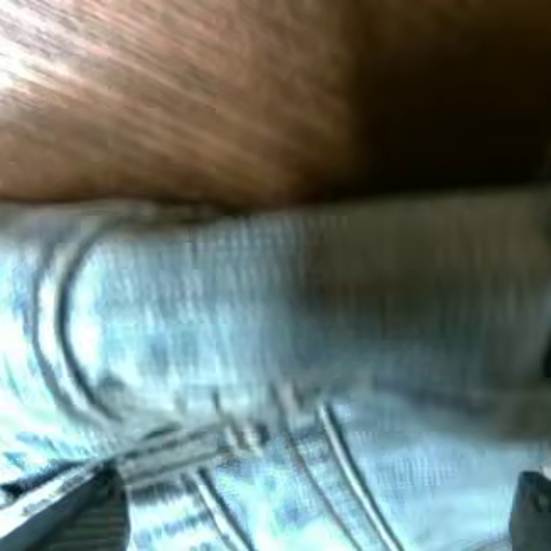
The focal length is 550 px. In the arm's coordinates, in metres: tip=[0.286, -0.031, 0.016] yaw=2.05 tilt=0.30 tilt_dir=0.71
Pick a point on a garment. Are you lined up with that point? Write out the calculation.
Garment: pixel (320, 364)
Going straight down, the gripper lands at: (316, 437)
Gap right in the picture ≈ 0.001 m
Gap up in the picture ≈ 0.021 m
Picture right, in the arm's axes = (cos(yaw), sin(yaw)) = (cos(2.05), sin(2.05)) = (-0.461, 0.887)
Picture up, in the arm's axes = (-sin(yaw), cos(yaw)) = (-0.887, -0.461)
Move = gap right · picture right + gap up · picture up = 0.001 · (-0.461, 0.887) + 0.021 · (-0.887, -0.461) = (-0.019, -0.009) m
Target = tip + move = (0.286, -0.031) + (-0.019, -0.009) = (0.267, -0.040) m
Length of the move = √((-0.019)² + (-0.009)²) = 0.021 m
Lined up (within 0.02 m)? 0.021 ≥ 0.02, so no
